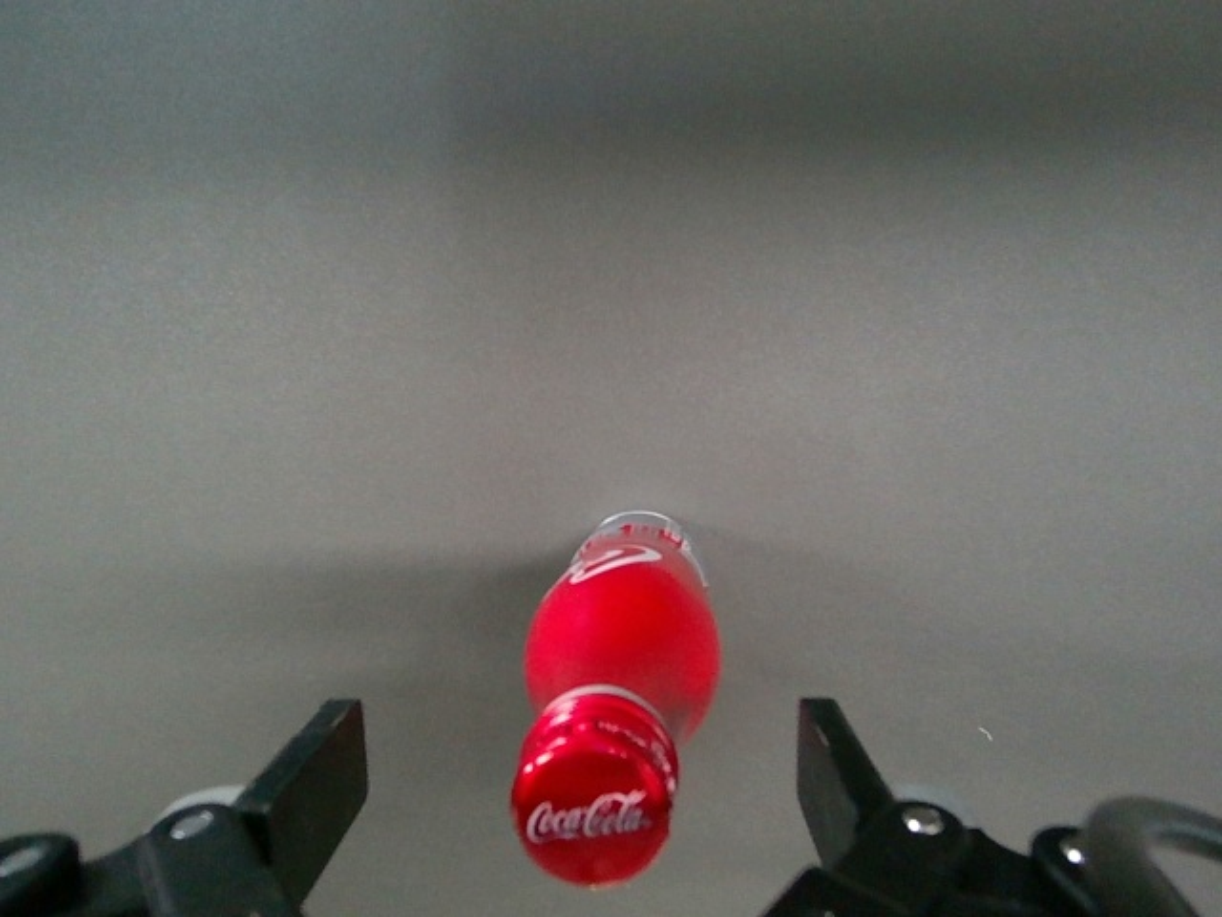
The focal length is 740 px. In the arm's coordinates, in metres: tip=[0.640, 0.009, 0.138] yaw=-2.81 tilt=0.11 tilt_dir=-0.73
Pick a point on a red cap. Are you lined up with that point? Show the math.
Red cap: pixel (592, 818)
Where the gripper would land: (573, 712)
Error right in the picture: about 0.008 m
Error up in the picture: about -0.005 m
Picture right, in the arm's axes = (cos(yaw), sin(yaw)) = (cos(-2.81), sin(-2.81)) = (-0.946, -0.326)
Picture up, in the arm's axes = (-sin(yaw), cos(yaw)) = (0.326, -0.946)
Move = error right * picture right + error up * picture up = 0.008 * (-0.946, -0.326) + (-0.005) * (0.326, -0.946) = (-0.009, 0.002) m
Goal = tip + move = (0.640, 0.009) + (-0.009, 0.002) = (0.631, 0.011) m
Length of the move = sqrt((-0.009)^2 + 0.002^2) = 0.009 m
Lined up (within 0.02 m)? 0.009 < 0.02, so yes
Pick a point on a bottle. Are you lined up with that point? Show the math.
Bottle: pixel (621, 652)
Where the gripper would land: (573, 712)
Error right in the picture: about 0.011 m
Error up in the picture: about 0.012 m
Picture right, in the arm's axes = (cos(yaw), sin(yaw)) = (cos(-2.81), sin(-2.81)) = (-0.946, -0.326)
Picture up, in the arm's axes = (-sin(yaw), cos(yaw)) = (0.326, -0.946)
Move = error right * picture right + error up * picture up = 0.011 * (-0.946, -0.326) + 0.012 * (0.326, -0.946) = (-0.006, -0.015) m
Goal = tip + move = (0.640, 0.009) + (-0.006, -0.015) = (0.634, -0.006) m
Length of the move = sqrt((-0.006)^2 + (-0.015)^2) = 0.016 m
Lined up (within 0.02 m)? 0.016 < 0.02, so yes
